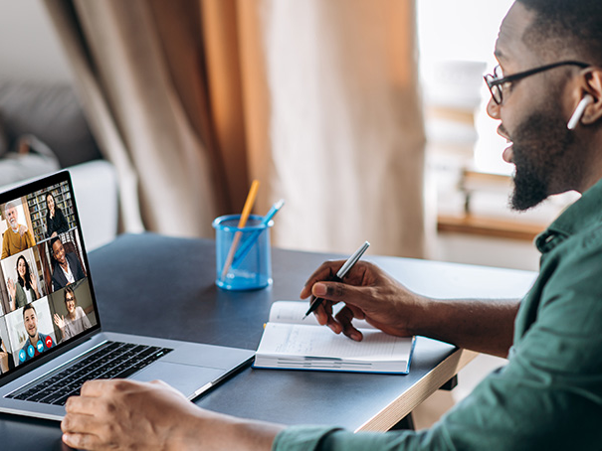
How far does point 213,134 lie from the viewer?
2.88 m

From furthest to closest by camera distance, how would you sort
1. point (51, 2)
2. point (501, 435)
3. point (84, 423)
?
point (51, 2) → point (84, 423) → point (501, 435)

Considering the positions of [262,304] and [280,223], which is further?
[280,223]

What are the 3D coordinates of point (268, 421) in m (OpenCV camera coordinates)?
(-0.04, 0.25, 1.05)

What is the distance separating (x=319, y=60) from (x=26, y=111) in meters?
1.06

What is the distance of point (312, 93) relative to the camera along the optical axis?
2.60m

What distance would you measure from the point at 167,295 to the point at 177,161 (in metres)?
1.28

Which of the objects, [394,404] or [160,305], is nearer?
[394,404]

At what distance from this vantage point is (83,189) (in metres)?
2.51

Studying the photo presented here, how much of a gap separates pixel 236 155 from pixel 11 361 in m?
1.80

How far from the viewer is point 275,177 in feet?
8.77

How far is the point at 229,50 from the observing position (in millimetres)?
2739

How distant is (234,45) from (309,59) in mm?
309

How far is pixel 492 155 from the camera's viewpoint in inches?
109

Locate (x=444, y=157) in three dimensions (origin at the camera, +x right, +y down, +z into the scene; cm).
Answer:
(49, -23, 286)

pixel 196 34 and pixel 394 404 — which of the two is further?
pixel 196 34

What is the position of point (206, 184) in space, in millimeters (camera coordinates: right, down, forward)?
(-318, -139, 2808)

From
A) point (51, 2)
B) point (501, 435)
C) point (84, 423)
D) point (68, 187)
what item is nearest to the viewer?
point (501, 435)

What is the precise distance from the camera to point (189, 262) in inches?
66.6

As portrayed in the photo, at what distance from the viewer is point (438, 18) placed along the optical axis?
2662mm

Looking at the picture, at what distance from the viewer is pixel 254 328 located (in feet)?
4.44

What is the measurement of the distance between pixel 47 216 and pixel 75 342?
0.20 metres

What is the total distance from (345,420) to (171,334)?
0.39m
